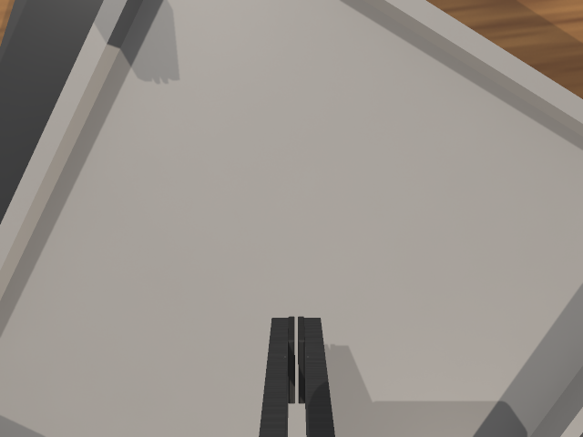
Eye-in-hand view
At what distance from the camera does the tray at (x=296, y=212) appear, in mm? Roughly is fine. 202
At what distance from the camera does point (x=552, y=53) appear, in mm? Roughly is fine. 194
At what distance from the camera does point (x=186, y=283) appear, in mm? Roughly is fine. 207
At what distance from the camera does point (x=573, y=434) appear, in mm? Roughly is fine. 208
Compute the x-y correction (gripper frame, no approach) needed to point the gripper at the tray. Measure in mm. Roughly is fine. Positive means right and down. (+0, -35)
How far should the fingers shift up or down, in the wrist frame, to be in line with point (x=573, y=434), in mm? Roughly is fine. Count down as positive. +63
